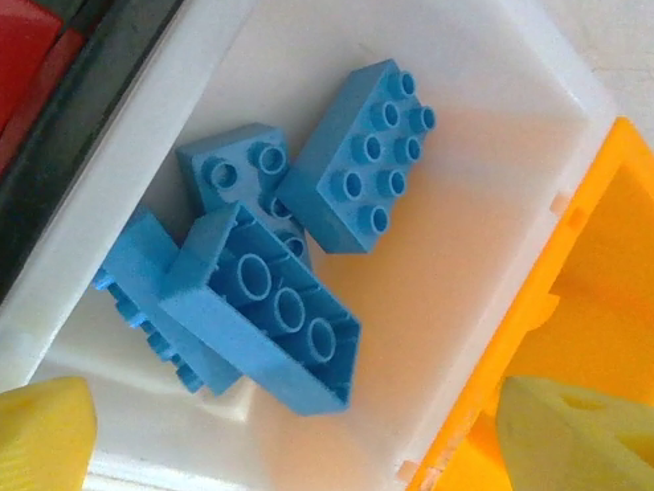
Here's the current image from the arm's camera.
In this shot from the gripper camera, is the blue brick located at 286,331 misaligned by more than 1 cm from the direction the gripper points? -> Yep.
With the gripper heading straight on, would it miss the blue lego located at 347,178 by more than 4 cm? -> Nope.
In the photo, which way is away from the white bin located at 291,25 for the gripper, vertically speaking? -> down
